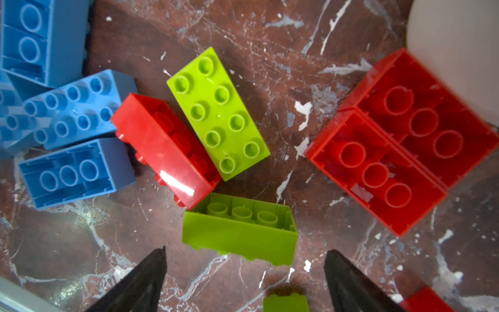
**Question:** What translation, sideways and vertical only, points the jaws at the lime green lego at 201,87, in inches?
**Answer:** left 0.8 inches, up 3.0 inches

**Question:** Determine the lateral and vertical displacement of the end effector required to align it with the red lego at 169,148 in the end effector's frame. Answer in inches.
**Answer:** left 1.5 inches, up 1.9 inches

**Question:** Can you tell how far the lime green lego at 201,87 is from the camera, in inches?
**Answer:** about 3.9 inches

